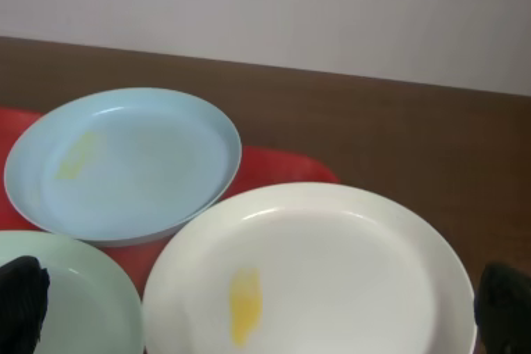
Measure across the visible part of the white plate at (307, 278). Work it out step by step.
Actual size ≈ 18.5 cm
Edges: (150, 275), (466, 275)
Size in pixels = 466 - 150 = 316 px
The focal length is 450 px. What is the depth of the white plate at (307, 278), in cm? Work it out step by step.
Distance from the camera = focal length · actual size / size in pixels = 450 · 18.5 / 316 = 26.3 cm
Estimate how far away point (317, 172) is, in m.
0.39
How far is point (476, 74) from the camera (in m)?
0.60
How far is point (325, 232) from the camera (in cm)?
31.5
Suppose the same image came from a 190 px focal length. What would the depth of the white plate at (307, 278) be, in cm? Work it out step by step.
Distance from the camera = focal length · actual size / size in pixels = 190 · 18.5 / 316 = 11.1 cm
